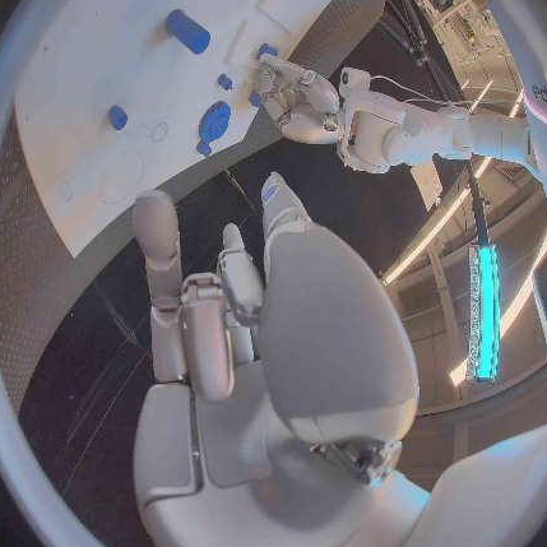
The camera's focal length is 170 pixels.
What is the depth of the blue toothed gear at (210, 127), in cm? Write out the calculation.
True span: about 7.8 cm
Opposite edges: (196, 148), (227, 104)
Span in pixels = sqrt((227 - 196)^2 + (148 - 104)^2) = 54 px
Depth = focal length * true span / span in pixels = 170 * 7.8 / 54 = 24.6 cm
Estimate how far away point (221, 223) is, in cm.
96.9
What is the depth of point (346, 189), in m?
1.04
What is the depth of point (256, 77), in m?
0.24
